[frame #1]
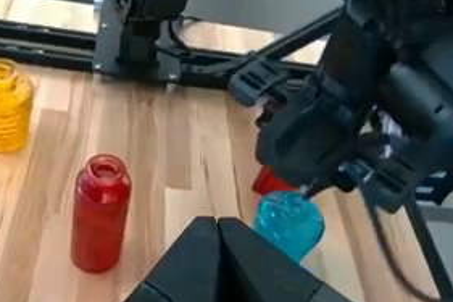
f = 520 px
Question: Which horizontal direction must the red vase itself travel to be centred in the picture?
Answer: right

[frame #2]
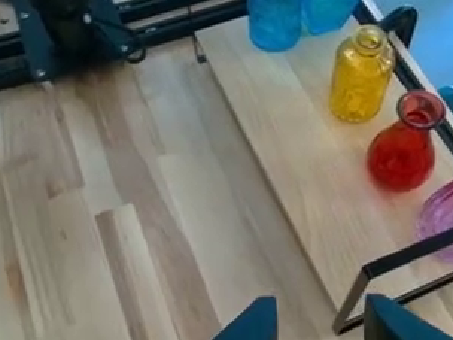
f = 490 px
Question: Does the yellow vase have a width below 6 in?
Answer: yes

